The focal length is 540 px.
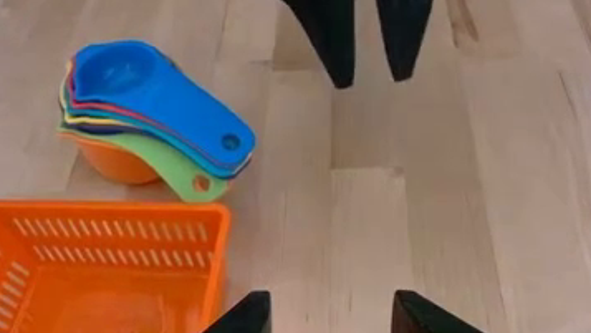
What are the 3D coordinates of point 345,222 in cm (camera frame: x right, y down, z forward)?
(3.1, 3.5, 33.3)

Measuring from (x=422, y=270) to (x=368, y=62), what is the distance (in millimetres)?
184

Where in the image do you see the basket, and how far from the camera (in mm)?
(62, 304), 315 mm

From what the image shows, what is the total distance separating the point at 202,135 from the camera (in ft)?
1.024

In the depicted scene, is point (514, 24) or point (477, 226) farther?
point (514, 24)

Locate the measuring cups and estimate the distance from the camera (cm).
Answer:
[151,120], 31.5 cm

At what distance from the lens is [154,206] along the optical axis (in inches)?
11.24

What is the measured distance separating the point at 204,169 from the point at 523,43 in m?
0.266

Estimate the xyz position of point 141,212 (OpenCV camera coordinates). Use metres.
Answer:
(-0.084, 0.025, 0.287)

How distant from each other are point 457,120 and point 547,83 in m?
0.073

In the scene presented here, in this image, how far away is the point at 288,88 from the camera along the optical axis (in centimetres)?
41.5

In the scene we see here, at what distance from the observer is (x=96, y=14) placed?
1.680 feet

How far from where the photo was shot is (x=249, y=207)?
349 mm

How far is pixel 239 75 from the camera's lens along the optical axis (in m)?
0.432

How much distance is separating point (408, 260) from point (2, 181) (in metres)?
0.296

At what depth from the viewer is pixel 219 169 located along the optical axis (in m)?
0.308

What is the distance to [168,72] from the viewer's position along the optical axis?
33.7 centimetres

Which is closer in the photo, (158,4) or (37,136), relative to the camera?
(37,136)

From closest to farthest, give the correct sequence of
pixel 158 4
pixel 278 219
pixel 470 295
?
1. pixel 470 295
2. pixel 278 219
3. pixel 158 4
